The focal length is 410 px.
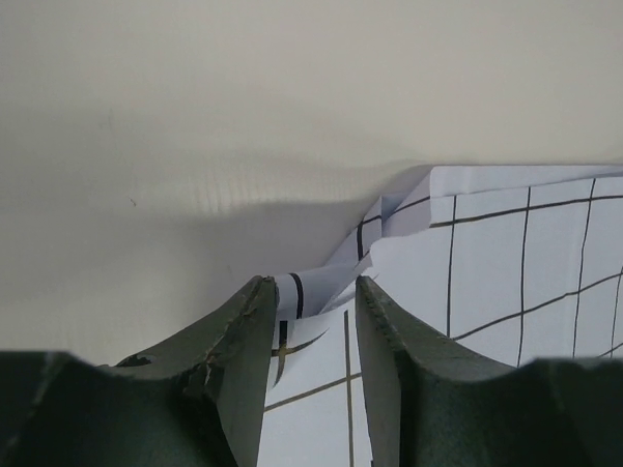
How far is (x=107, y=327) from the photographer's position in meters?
0.17

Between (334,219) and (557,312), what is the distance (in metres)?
0.25

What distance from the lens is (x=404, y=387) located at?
66 millimetres

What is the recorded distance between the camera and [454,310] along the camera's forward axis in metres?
0.28

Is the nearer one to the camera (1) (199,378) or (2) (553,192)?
(1) (199,378)

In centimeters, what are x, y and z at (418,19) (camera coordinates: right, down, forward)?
(6.1, -12.3, 23.2)

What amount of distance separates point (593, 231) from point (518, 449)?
1.326 ft

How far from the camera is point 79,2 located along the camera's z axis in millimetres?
150

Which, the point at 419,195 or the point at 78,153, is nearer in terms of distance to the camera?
the point at 78,153

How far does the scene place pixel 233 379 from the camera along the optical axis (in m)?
0.08

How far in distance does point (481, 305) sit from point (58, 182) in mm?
268

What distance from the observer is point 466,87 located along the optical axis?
25.8 centimetres

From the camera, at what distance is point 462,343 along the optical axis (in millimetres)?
286

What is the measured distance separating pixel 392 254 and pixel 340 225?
4.1 centimetres

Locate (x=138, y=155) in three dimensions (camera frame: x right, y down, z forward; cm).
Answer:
(-7.1, -3.2, 16.6)

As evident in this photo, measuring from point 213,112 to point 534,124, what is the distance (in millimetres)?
242

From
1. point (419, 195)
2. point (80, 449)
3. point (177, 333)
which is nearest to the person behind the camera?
point (80, 449)

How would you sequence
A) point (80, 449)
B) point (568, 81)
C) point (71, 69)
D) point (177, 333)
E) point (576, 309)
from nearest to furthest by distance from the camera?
point (80, 449) → point (177, 333) → point (71, 69) → point (568, 81) → point (576, 309)

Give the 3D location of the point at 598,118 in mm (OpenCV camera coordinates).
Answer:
(247, -99, 345)

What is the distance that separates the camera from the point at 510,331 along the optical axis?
0.31 m

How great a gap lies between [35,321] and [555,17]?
37.4 cm

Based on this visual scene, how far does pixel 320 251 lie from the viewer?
216 mm

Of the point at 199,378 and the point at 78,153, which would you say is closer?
the point at 199,378
